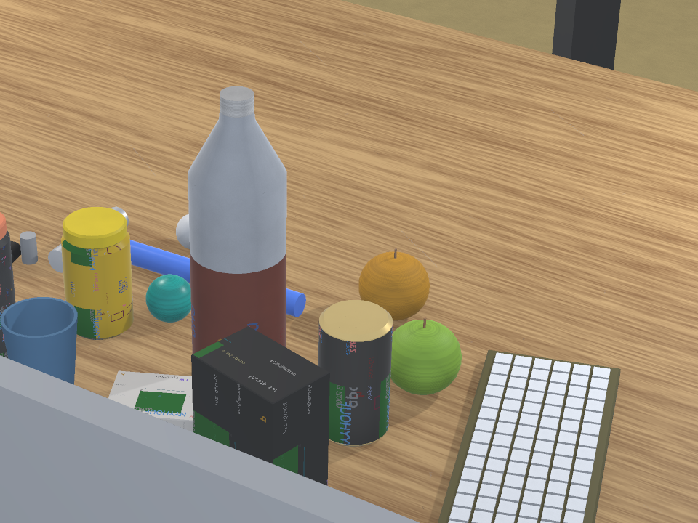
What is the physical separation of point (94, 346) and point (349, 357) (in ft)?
1.030

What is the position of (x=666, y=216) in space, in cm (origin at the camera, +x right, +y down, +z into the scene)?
(35.9, -5.1, 201.0)

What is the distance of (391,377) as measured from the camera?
1680 mm

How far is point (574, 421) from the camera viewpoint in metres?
1.634

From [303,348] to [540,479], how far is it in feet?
1.016

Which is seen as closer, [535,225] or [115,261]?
[115,261]

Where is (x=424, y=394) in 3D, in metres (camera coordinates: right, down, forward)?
(0.072, 0.126, 1.682)

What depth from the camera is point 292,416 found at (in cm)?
141.6

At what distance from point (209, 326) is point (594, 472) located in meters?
0.371

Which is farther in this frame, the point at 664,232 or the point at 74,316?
the point at 664,232

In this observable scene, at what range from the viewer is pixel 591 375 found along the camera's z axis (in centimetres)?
170.5

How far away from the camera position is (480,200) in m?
2.033

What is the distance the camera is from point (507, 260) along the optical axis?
1.917m

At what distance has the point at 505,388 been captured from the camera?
1682 millimetres

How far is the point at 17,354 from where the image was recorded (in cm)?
158.7

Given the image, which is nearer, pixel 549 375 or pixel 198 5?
pixel 549 375

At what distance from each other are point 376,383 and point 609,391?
0.242 meters

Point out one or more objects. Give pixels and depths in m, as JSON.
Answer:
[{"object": "jar", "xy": [98, 272], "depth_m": 1.717}, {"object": "cap", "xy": [28, 248], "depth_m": 1.875}]
